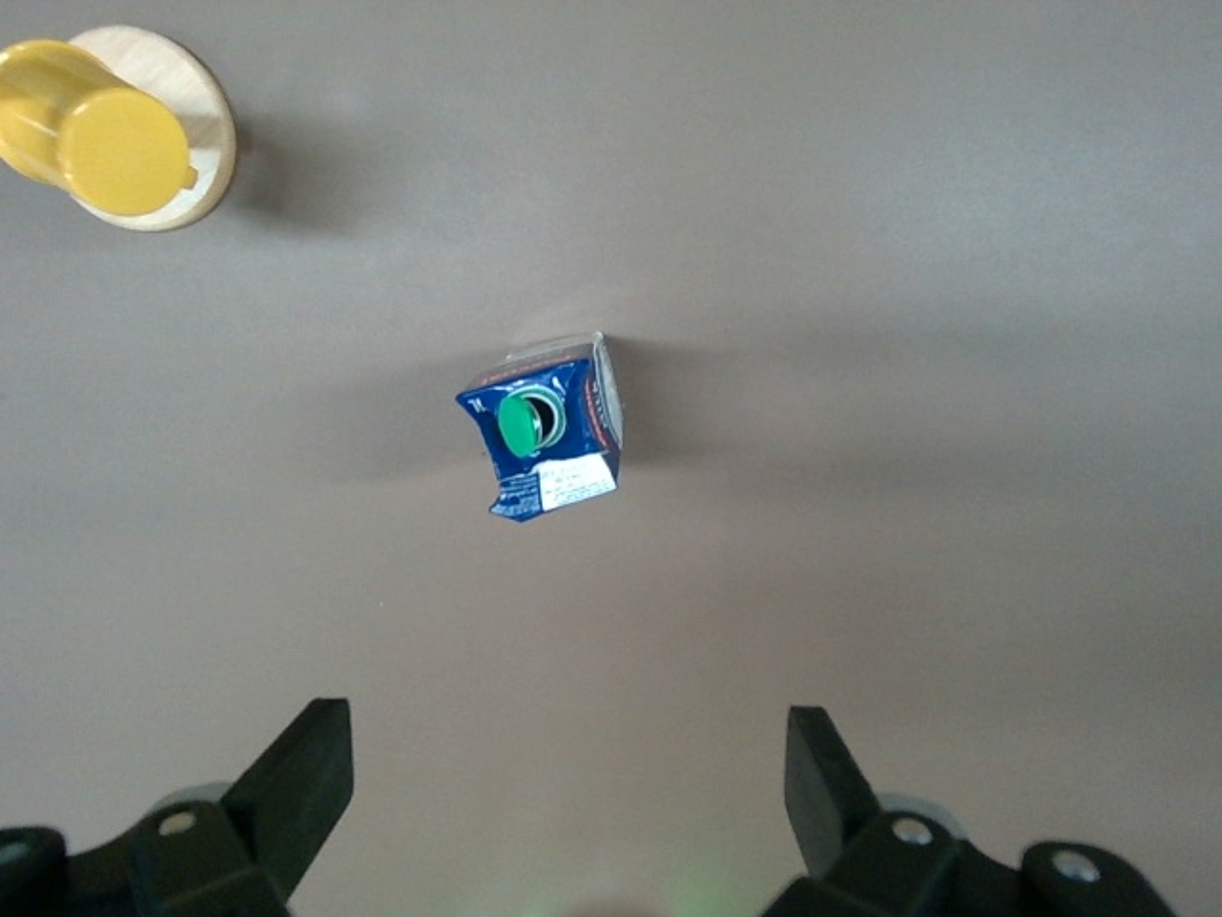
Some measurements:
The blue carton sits 0.37 m from the camera.
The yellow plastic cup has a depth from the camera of 0.36 m.
